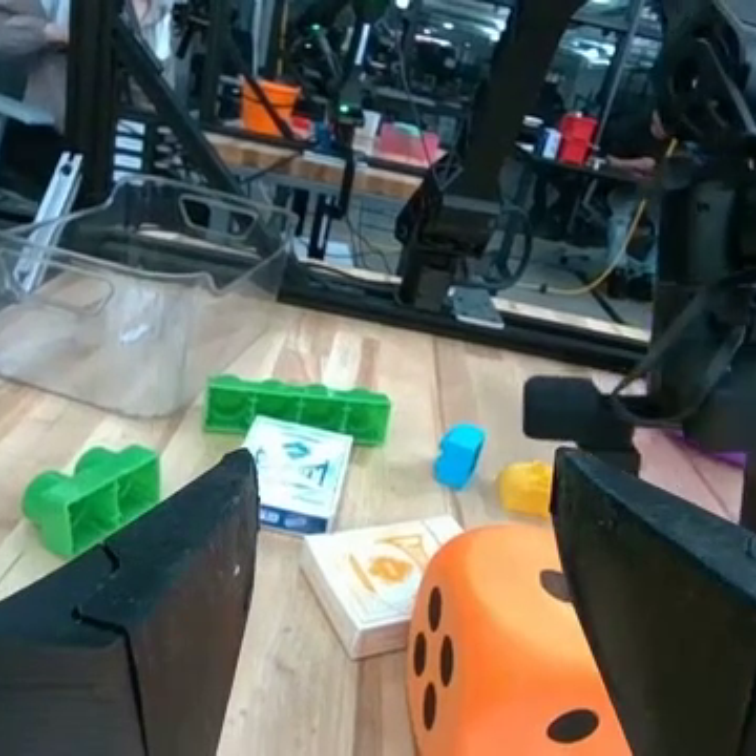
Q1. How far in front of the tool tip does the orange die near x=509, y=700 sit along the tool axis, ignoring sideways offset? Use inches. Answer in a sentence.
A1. I'd say 3.1 inches.

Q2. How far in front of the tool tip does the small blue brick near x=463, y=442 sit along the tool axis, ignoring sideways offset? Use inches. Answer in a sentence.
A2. I'd say 12.2 inches.

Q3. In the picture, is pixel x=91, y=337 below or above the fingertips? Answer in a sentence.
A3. Pixel x=91, y=337 appears above the fingertips in the picture.

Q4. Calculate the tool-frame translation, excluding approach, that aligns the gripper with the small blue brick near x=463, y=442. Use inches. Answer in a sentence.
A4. The in-plane displacement from the gripper axis to the small blue brick near x=463, y=442 amounts to 2.4 inches right and 5.7 inches down.

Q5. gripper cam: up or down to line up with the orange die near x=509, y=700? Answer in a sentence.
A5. It's down.

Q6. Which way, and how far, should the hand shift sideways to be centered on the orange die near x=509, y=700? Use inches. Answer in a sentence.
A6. That's 1.6 inches right.

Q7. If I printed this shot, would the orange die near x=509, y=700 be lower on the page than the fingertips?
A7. Yes.

